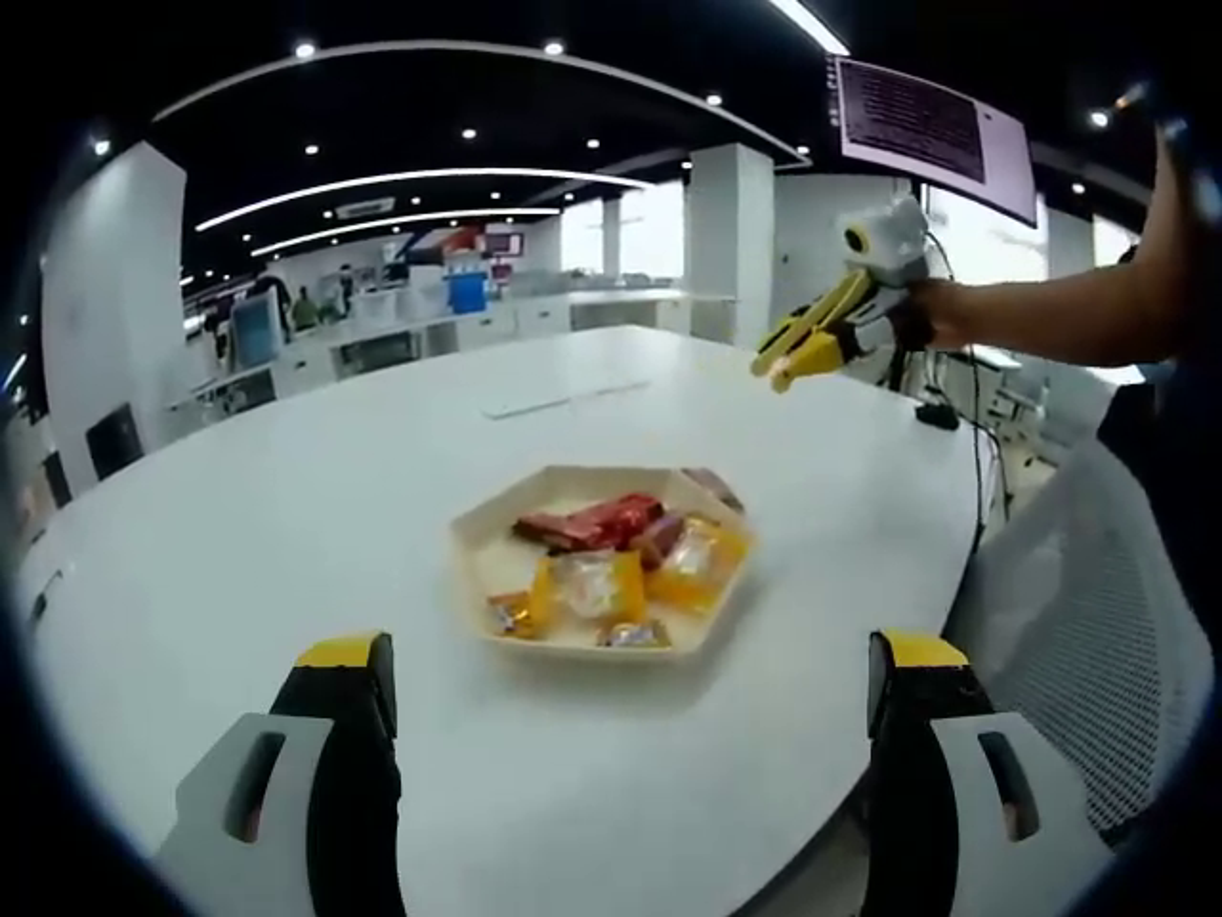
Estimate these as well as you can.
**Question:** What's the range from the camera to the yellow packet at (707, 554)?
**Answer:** 25.4 cm

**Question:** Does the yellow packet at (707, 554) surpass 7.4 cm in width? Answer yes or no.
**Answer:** No

